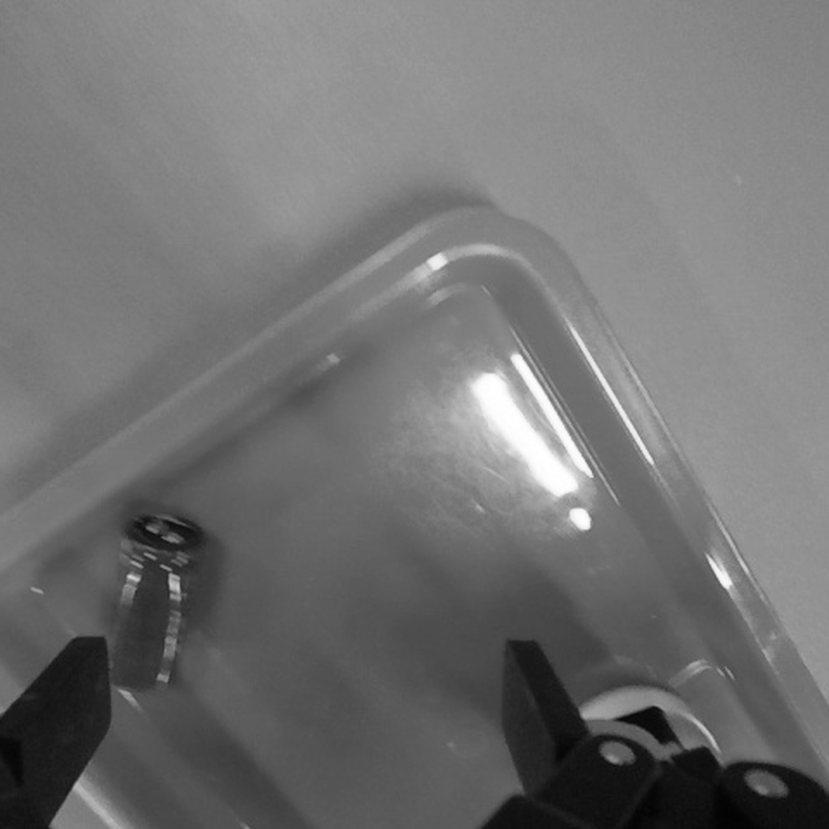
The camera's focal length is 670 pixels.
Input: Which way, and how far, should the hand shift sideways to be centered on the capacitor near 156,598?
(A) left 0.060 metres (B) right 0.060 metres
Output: (A) left 0.060 metres
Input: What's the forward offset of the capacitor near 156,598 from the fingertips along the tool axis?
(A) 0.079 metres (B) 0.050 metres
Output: (A) 0.079 metres
